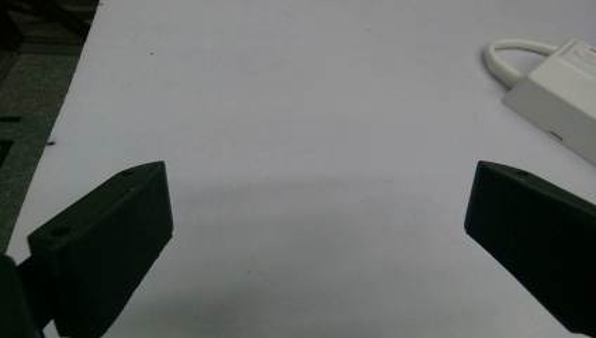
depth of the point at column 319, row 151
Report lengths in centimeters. 17.1 cm
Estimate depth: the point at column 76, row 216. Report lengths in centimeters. 6.1 cm
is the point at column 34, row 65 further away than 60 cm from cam yes
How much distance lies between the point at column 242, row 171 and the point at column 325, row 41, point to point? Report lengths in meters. 0.131 m
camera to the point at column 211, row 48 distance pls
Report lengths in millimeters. 207 mm
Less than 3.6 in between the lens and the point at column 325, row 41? no
